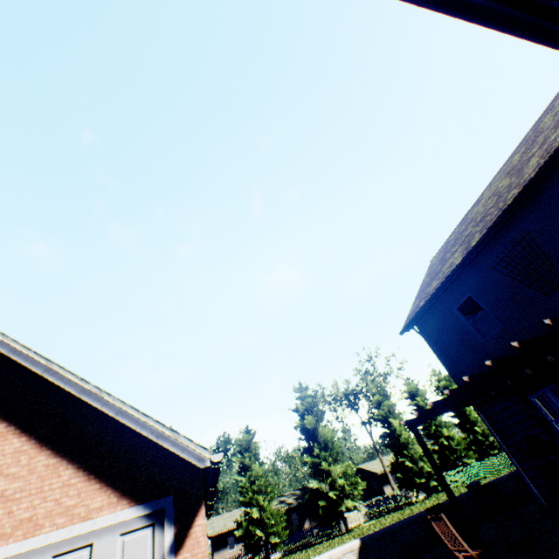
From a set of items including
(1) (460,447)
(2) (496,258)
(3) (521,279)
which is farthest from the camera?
(1) (460,447)

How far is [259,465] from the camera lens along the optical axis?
89.6 ft

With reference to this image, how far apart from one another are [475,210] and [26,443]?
17.8m

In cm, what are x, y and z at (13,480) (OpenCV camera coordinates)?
(-522, 395, 548)

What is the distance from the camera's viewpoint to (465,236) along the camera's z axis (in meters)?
12.1

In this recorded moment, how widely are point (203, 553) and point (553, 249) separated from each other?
36.9 feet

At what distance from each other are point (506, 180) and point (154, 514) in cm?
1520

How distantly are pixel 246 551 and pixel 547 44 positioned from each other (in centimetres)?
3240

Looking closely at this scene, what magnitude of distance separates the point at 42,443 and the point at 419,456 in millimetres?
35151

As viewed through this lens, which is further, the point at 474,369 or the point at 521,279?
the point at 474,369

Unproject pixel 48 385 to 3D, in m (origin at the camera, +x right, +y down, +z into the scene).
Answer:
(-5.59, 2.57, 6.76)

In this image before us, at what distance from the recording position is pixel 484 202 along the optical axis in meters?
12.5

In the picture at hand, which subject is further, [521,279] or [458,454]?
[458,454]

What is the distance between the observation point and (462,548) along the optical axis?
4855 mm

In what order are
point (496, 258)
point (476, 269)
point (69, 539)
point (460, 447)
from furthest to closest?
point (460, 447) > point (476, 269) > point (496, 258) > point (69, 539)

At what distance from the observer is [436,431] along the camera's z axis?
34.1m

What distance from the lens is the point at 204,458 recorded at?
5.88 metres

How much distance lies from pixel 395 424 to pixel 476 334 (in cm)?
2616

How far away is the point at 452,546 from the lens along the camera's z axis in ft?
16.7

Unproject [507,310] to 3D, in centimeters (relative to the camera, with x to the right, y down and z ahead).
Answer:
(744, 101, 910)

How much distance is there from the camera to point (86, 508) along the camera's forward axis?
17.7ft

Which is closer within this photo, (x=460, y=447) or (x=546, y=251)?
(x=546, y=251)

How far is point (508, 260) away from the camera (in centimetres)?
897
